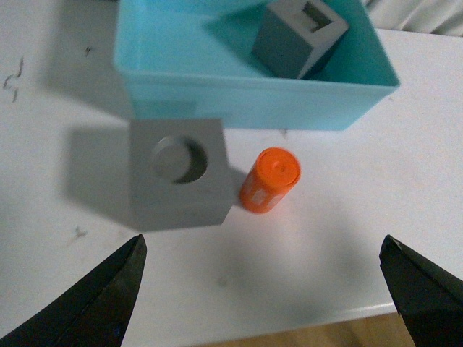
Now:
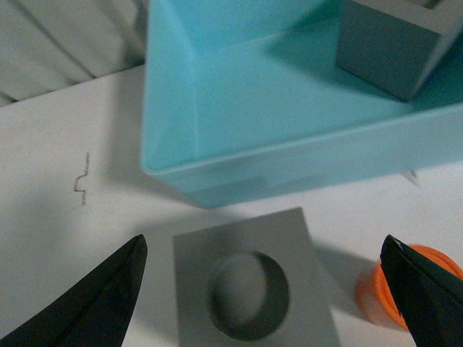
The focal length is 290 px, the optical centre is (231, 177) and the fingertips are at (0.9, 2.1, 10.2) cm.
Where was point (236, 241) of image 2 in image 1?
[177, 129]
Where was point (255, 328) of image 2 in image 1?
[182, 180]
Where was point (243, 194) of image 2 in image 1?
[178, 115]
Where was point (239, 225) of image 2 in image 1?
[181, 121]
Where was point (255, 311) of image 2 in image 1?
[182, 173]
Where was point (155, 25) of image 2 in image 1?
out of view
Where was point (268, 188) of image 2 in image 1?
[194, 114]
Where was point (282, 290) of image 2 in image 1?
[201, 162]
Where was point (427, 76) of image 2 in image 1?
[304, 74]
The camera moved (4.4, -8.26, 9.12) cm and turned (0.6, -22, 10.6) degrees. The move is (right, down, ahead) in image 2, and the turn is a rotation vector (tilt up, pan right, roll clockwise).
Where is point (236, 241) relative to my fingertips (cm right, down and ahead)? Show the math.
Match in image 1: (177, 129)
Lens distortion: small
With the camera's turn undone = (177, 129) rotated by (-0.6, 22, -10.6) degrees = (281, 133)
Disparity in y = 133 - 241 = -108 px
Pixels from centre = 133 - 177 = -44 px
Depth = (focal length * move down - pixels from centre * move ahead) / disparity = (290 * (-8.26) - (-44) * 9.12) / (-108) = (-2395.4 - (-401.28)) / (-108) = -1994.12 / (-108) = 18.5 cm
Right of the camera = (x - centre x) * depth / focal length = (236 - 231) * 18.5 / 290 = 0.3 cm
Down from the camera = (y - centre y) * depth / focal length = (241 - 177) * 18.5 / 290 = 4.1 cm
From the fingertips = (right, down, depth) - fingertips = (0.3, 4.1, 18.5) - (0.9, 2.1, 10.2) = (-0.6, 2.0, 8.3) cm
Between the fingers? no
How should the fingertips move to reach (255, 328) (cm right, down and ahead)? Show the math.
Match in image 1: (182, 180)
Lens distortion: small
With the camera's turn undone = (182, 180) rotated by (-0.6, 22, -10.6) degrees = (296, 182)
Disparity in y = 182 - 328 = -146 px
Pixels from centre = 182 - 177 = 5 px
Depth = (focal length * move down - pixels from centre * move ahead) / disparity = (290 * (-8.26) - 5 * 9.12) / (-146) = (-2395.4 - 45.6) / (-146) = -2441 / (-146) = 16.7 cm
Right of the camera = (x - centre x) * depth / focal length = (255 - 231) * 16.7 / 290 = 1.4 cm
Down from the camera = (y - centre y) * depth / focal length = (328 - 177) * 16.7 / 290 = 8.7 cm
From the fingertips = (right, down, depth) - fingertips = (1.4, 8.7, 16.7) - (0.9, 2.1, 10.2) = (0.5, 6.6, 6.5) cm
Between the fingers? no
